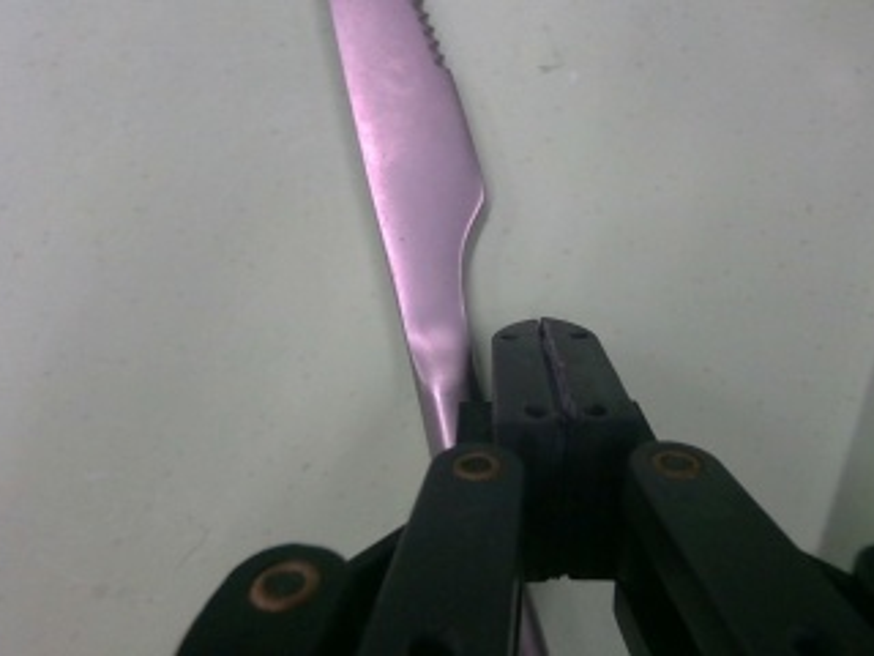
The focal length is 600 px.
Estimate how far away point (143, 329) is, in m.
0.109
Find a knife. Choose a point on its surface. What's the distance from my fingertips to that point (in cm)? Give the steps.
Where the fingertips would meet: at (542, 367), depth ~ 11.4 cm
Knife: at (421, 165), depth ~ 11.6 cm
Forward = object depth - fingertip depth = 11.6 - 11.4 = 0.2 cm
Right of the fingertips ~ -2.3 cm
Down from the fingertips ~ -3.9 cm
Distance = sqrt(forward**2 + right**2 + down**2) = sqrt(0.2**2 + (-2.3)**2 + (-3.9)**2) = 4.5 cm
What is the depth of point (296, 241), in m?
0.113
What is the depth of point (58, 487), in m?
0.104
